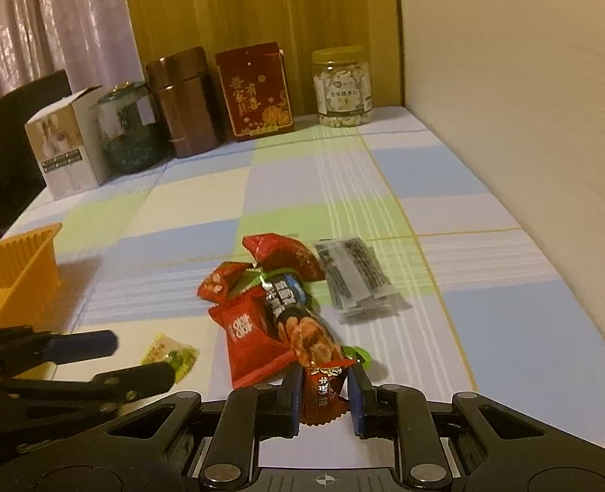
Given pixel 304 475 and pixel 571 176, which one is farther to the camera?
pixel 571 176

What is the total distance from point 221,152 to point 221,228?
251mm

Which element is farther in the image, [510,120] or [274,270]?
[510,120]

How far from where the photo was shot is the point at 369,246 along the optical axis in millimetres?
316

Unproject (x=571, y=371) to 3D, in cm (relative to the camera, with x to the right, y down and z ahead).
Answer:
(18.3, 8.0, 17.5)

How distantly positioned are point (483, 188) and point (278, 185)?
25.4 cm

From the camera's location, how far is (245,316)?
0.23 m

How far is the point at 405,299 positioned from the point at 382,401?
0.582 feet

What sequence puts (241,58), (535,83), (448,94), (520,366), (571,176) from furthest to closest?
1. (241,58)
2. (448,94)
3. (535,83)
4. (571,176)
5. (520,366)

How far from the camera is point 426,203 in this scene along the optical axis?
362mm

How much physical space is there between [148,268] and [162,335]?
11.7cm

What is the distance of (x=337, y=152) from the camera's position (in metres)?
0.50

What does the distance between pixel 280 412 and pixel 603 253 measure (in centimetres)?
25.9

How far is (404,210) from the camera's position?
0.36 meters

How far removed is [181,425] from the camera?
7.0cm

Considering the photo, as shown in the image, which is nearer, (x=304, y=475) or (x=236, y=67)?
(x=304, y=475)

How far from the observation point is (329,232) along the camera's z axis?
34.5cm

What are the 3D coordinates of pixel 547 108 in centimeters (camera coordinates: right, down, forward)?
(21.0, -12.9, 23.6)

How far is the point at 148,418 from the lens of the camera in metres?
0.07

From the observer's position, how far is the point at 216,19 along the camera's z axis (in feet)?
1.80

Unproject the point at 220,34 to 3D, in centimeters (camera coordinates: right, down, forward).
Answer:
(-15.8, -40.6, 56.6)

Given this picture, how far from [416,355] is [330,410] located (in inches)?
4.74

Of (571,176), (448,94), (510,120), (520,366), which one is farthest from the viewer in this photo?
(448,94)
